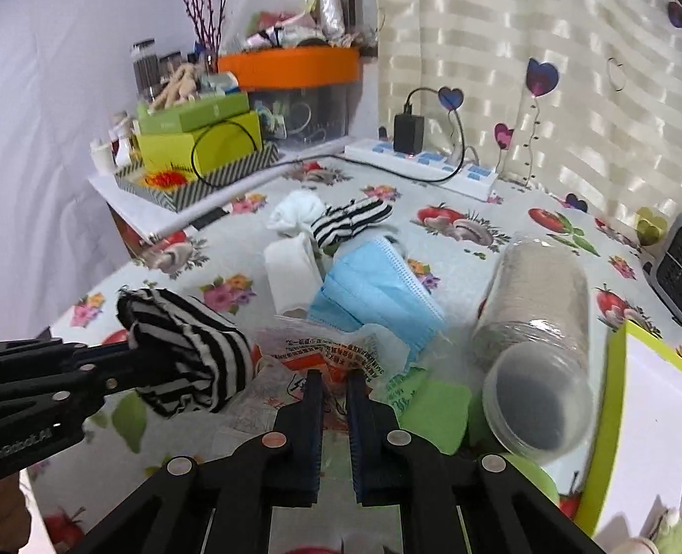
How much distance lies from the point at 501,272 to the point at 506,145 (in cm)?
36.1

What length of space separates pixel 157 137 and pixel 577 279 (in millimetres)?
652

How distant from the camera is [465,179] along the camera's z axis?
1.335ft

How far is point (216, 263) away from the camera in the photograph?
0.303m

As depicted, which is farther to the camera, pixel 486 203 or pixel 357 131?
pixel 357 131

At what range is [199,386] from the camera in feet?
0.405

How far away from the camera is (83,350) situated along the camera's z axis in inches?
4.27

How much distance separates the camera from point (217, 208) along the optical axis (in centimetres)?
39.7

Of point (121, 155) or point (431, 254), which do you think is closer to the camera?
point (431, 254)

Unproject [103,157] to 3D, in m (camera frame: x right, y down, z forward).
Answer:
(-0.666, -0.361, 0.625)

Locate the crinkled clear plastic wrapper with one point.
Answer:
(328, 352)

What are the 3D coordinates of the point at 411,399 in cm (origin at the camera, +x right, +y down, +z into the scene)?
(4.6, 7.8, 18.2)

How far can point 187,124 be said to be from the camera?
1.328ft

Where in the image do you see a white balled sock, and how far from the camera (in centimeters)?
(296, 212), 29.1 centimeters

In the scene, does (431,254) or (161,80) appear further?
(161,80)

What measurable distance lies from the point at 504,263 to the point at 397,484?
0.220m

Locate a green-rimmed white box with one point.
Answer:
(652, 416)

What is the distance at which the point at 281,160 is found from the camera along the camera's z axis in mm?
540

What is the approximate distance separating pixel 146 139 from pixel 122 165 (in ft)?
0.607

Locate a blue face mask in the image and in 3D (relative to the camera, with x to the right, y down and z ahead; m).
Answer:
(373, 292), at (0.020, 0.009, 0.189)

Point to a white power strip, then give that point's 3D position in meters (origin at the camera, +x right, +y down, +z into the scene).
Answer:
(423,163), at (0.128, -0.179, 0.443)

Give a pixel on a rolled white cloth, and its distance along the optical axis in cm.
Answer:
[291, 272], 25.3 cm

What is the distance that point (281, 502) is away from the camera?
61mm
